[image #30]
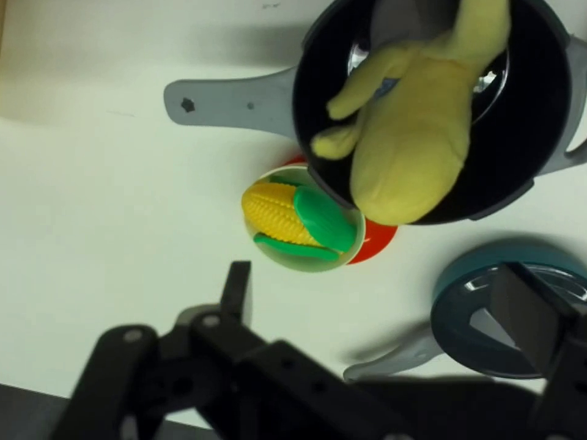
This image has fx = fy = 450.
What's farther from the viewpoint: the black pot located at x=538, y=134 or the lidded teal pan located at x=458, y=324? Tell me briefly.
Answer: The lidded teal pan, by depth.
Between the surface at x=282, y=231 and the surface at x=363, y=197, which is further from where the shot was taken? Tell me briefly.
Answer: Looks like the surface at x=282, y=231.
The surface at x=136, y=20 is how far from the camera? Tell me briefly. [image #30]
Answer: 28.0 cm or so.
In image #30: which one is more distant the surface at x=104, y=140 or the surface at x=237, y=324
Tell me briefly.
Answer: I think the surface at x=104, y=140.
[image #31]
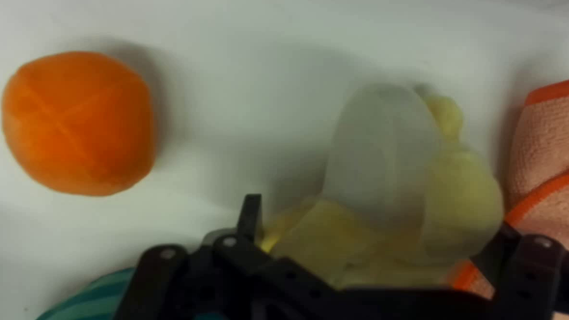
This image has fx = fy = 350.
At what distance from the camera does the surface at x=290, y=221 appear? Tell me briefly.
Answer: Looks like 14.2 cm.
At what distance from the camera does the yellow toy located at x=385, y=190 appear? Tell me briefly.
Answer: Its depth is about 12.4 cm.
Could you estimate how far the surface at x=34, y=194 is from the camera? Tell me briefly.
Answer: Its depth is about 17.1 cm.
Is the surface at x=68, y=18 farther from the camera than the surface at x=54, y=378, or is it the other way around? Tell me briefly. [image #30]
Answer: The surface at x=54, y=378 is the farther one.
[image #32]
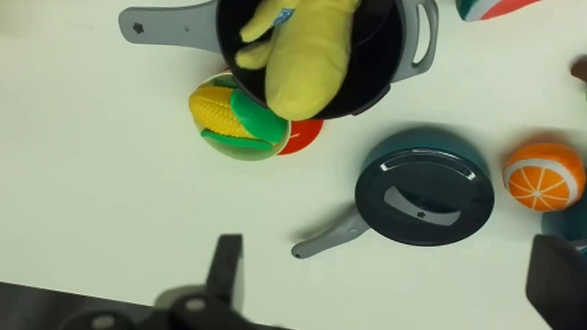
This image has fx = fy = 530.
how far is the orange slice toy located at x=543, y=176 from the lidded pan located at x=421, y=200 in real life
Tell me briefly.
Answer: roughly 9.3 cm
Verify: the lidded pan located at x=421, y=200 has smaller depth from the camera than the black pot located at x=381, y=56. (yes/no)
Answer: no
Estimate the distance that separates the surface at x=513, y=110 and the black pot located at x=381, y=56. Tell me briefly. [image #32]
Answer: 13.6 cm
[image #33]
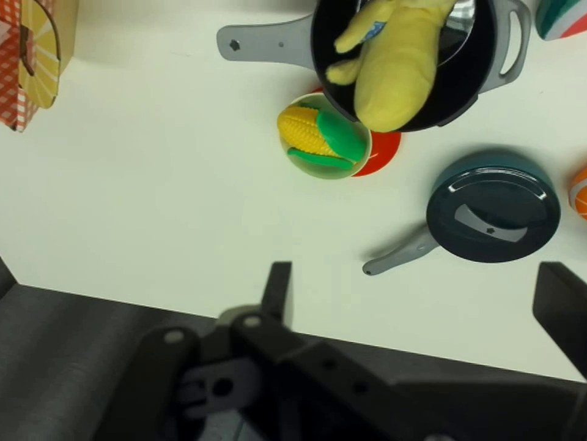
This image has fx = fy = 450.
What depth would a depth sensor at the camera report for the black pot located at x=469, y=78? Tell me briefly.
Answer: The depth is 28.5 cm.
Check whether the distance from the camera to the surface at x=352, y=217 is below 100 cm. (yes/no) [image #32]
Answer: yes
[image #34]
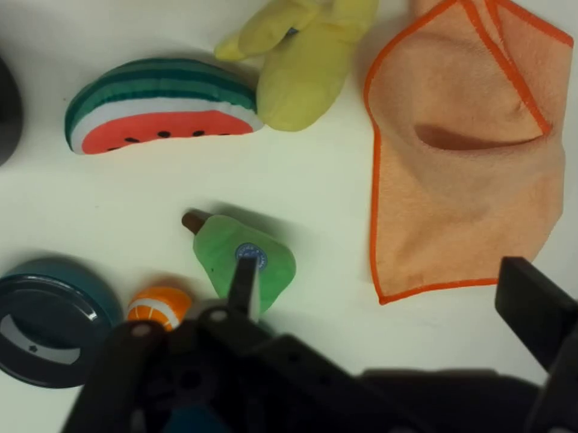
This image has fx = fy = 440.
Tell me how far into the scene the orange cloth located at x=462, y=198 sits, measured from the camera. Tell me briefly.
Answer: 32.3 cm.
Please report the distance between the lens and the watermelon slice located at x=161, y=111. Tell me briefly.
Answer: Depth: 27.2 cm.
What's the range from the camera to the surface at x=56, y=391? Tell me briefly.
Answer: 41.6 cm or so.
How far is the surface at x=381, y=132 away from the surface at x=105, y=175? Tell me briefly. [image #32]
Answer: Around 28.8 cm.
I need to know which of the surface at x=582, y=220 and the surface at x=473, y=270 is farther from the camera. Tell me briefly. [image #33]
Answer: That's the surface at x=473, y=270.
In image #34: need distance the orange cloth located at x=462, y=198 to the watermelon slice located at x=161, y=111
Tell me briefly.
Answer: Best guess: 21.7 cm.
